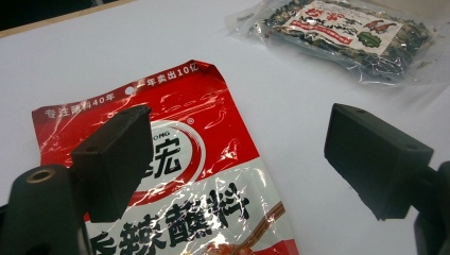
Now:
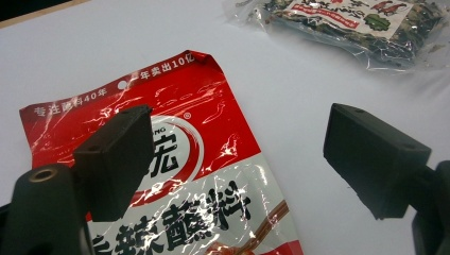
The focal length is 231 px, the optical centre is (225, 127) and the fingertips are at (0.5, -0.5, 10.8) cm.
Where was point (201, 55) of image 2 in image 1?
[204, 65]
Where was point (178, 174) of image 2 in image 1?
[181, 176]
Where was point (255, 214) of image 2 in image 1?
[253, 214]
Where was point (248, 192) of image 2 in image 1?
[247, 194]
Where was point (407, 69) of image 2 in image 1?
[396, 83]
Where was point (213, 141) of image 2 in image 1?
[215, 145]
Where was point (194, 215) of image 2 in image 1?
[195, 214]
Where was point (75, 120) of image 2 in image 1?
[84, 122]
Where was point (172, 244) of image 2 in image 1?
[174, 241]
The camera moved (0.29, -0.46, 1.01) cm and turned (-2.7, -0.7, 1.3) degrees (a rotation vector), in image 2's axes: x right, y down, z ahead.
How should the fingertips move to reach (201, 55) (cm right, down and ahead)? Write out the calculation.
Match in image 1: (204, 65)
Lens distortion: small
Without the rotation = (204, 65) rotated by (2.7, 0.7, -1.3) degrees = (205, 54)
Shift in x = 205 - 201 = 4 px, too small to triangulate
Depth by eye ~ 17.9 cm
Right of the camera = (x - centre x) * depth / focal length = (201 - 225) * 17.9 / 231 = -1.9 cm
Down from the camera = (y - centre y) * depth / focal length = (55 - 127) * 17.9 / 231 = -5.6 cm
From the fingertips = (right, down, depth) - fingertips = (-1.9, -5.6, 17.9) - (0.5, -0.5, 10.8) = (-2.4, -5.1, 7.1) cm
Between the fingers? no
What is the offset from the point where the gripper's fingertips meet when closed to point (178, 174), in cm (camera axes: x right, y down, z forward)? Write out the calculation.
Match in image 1: (181, 176)
Lens distortion: small
Without the rotation = (181, 176) rotated by (2.7, 0.7, -1.3) degrees = (185, 166)
Shift in y = 166 - 174 = -8 px, too small to triangulate
Depth by eye ~ 15.8 cm
Right of the camera = (x - centre x) * depth / focal length = (178 - 225) * 15.8 / 231 = -3.2 cm
Down from the camera = (y - centre y) * depth / focal length = (174 - 127) * 15.8 / 231 = 3.2 cm
From the fingertips = (right, down, depth) - fingertips = (-3.2, 3.2, 15.8) - (0.5, -0.5, 10.8) = (-3.7, 3.7, 5.0) cm
Between the fingers? no
